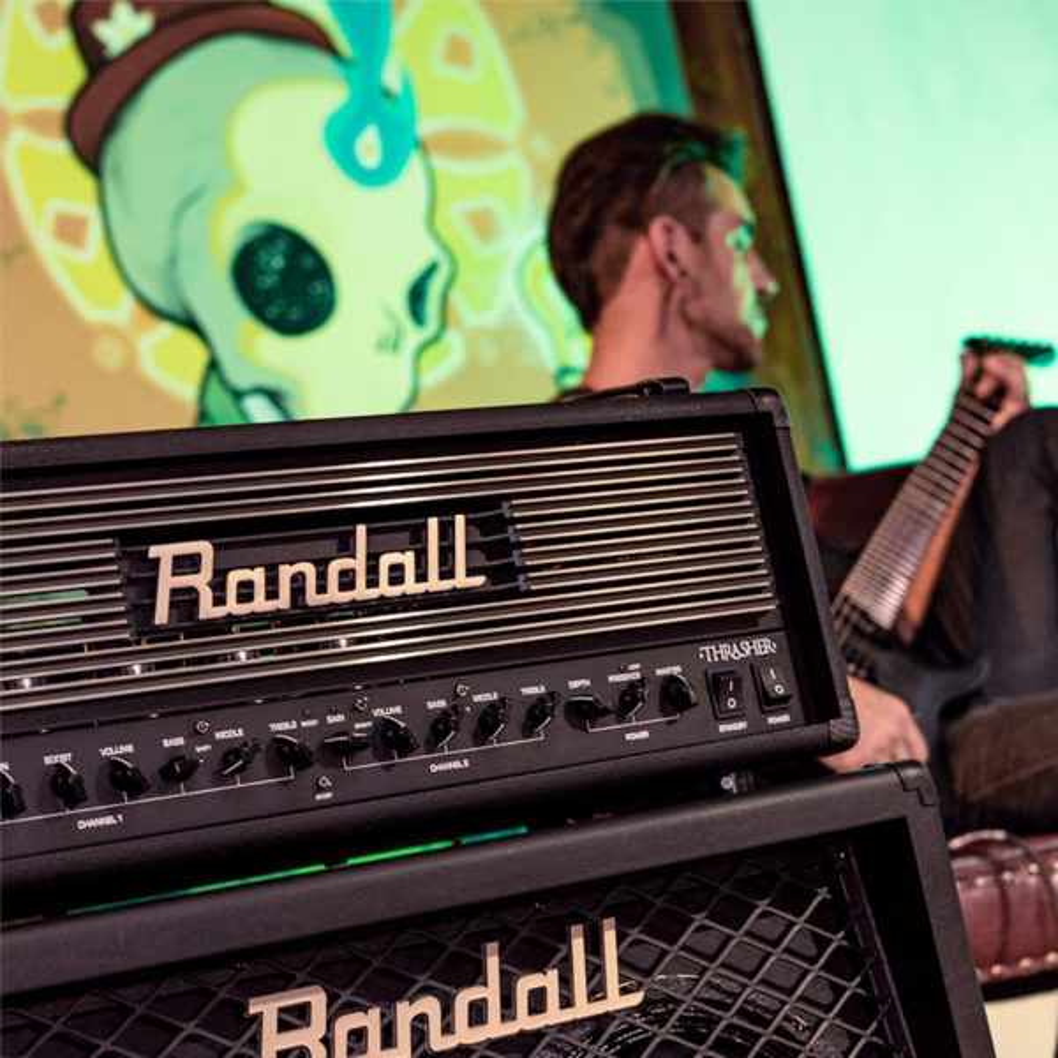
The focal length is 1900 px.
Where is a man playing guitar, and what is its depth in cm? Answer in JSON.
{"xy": [713, 316], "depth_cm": 234.9}
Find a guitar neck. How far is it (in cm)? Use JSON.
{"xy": [912, 522], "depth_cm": 216.4}
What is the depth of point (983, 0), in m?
2.784
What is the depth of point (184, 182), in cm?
253.2
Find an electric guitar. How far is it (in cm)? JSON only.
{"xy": [907, 552], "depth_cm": 214.2}
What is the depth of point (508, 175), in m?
2.718
